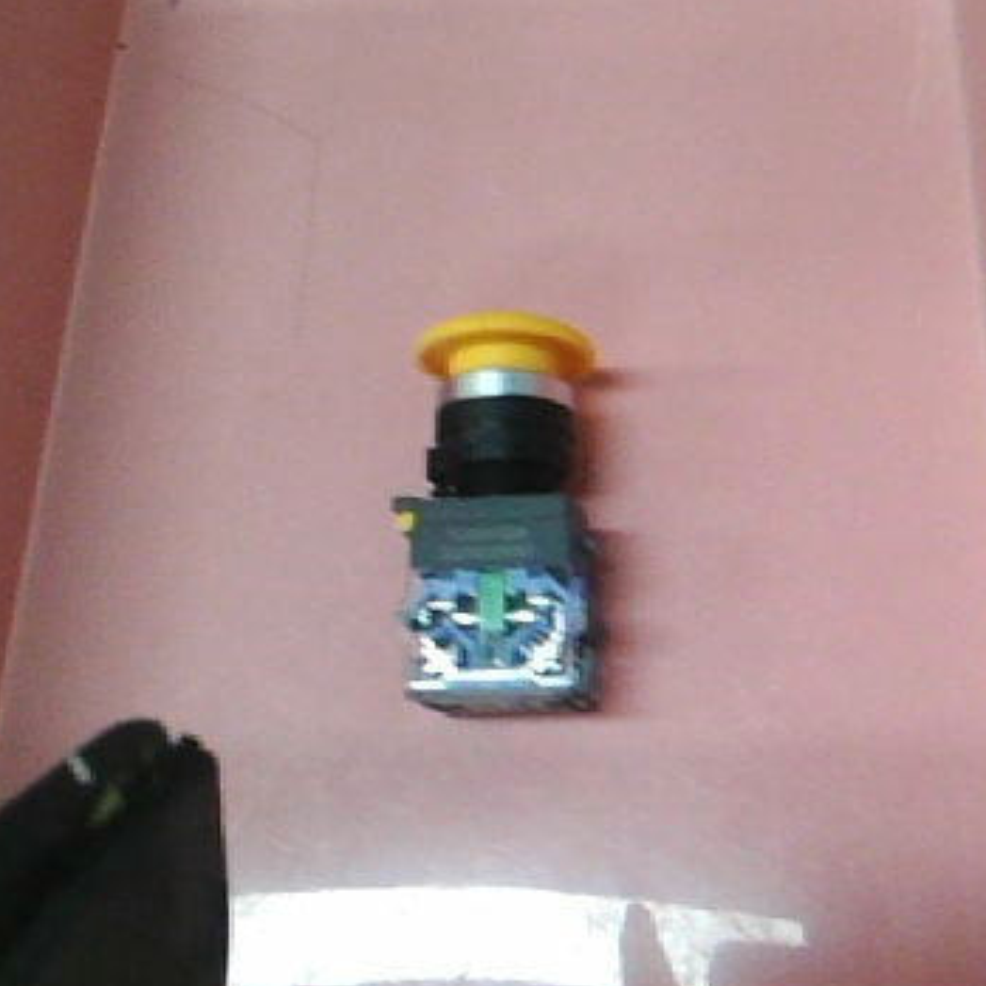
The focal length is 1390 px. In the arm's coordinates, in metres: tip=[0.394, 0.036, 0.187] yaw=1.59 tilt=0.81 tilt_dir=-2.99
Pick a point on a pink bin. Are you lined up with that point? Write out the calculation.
Pink bin: at (162, 97)
Going straight down, the gripper lands at: (790, 967)
Error right in the picture ≈ -0.148 m
Error up in the picture ≈ 0.212 m
Picture right, in the arm's axes = (cos(yaw), sin(yaw)) = (cos(1.59), sin(1.59)) = (-0.019, 1.000)
Picture up, in the arm's axes = (-sin(yaw), cos(yaw)) = (-1.000, -0.019)
Move = error right × picture right + error up × picture up = -0.148 × (-0.019, 1.000) + 0.212 × (-1.000, -0.019) = (-0.209, -0.152) m
New position = tip + move = (0.394, 0.036) + (-0.209, -0.152) = (0.185, -0.116) m
Distance to move = √((-0.209)² + (-0.152)²) = 0.258 m
Lined up (within 0.02 m)? 0.258 ≥ 0.02, so no
